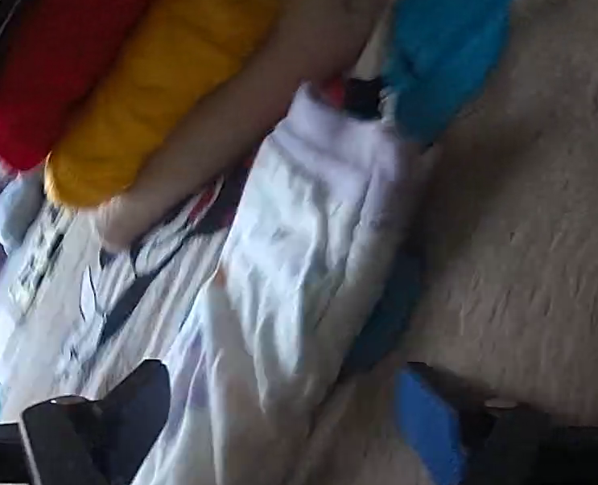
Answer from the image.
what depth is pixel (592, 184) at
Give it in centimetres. about 13.5 centimetres
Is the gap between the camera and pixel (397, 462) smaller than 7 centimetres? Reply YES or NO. NO
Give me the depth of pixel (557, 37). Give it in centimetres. about 17.0 centimetres
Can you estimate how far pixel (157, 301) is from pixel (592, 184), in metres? about 0.245 metres
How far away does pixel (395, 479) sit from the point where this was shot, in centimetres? about 13.8 centimetres
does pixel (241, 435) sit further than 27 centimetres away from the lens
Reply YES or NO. NO
